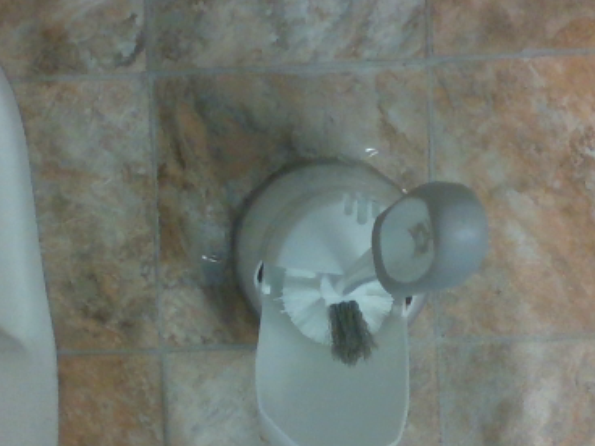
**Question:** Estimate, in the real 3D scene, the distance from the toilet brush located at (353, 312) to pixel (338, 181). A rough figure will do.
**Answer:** 9 centimeters.

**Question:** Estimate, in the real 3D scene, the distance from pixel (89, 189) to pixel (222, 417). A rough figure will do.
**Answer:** 19 centimeters.

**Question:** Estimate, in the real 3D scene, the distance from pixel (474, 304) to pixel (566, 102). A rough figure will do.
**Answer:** 16 centimeters.

